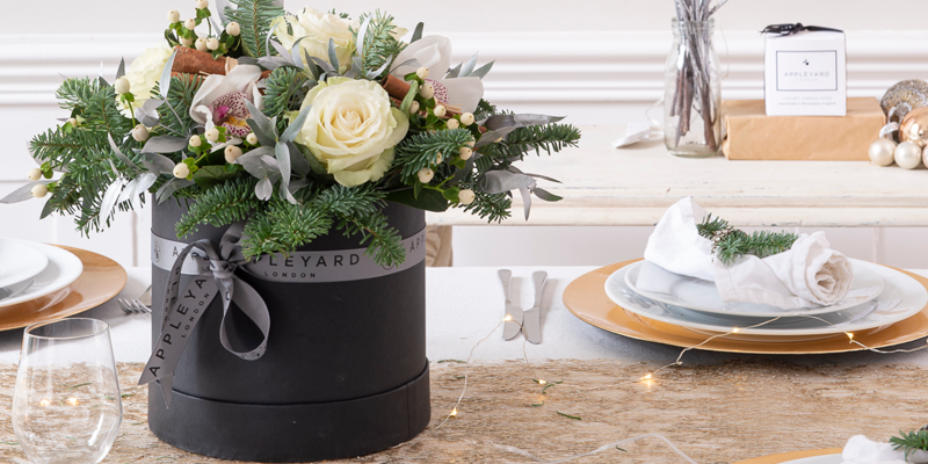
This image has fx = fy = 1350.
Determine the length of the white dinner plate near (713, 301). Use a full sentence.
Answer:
The estimated length of the white dinner plate near (713, 301) is 0.24 meters.
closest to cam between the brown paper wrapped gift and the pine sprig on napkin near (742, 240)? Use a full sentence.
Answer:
Of the brown paper wrapped gift and the pine sprig on napkin near (742, 240), the lower depth value goes to the pine sprig on napkin.
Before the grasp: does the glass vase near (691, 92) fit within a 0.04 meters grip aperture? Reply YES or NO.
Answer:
NO
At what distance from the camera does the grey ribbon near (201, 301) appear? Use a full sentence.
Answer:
The grey ribbon near (201, 301) lies at roughly 1.01 meters from the camera.
